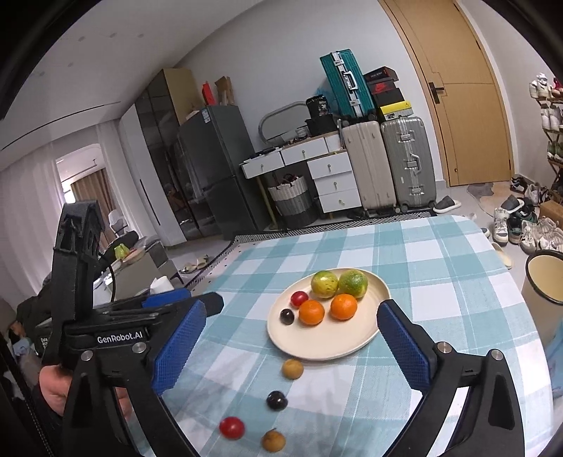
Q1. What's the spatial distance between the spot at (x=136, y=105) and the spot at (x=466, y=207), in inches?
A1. 176.4 inches.

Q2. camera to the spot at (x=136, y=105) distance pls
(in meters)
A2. 2.239 meters.

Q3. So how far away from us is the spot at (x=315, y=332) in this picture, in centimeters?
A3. 31.8 centimeters.

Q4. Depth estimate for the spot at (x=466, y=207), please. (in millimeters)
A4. 1382 millimeters.

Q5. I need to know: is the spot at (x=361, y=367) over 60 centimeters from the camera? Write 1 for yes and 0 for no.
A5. 0

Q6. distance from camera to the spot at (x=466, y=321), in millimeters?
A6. 217 millimeters.

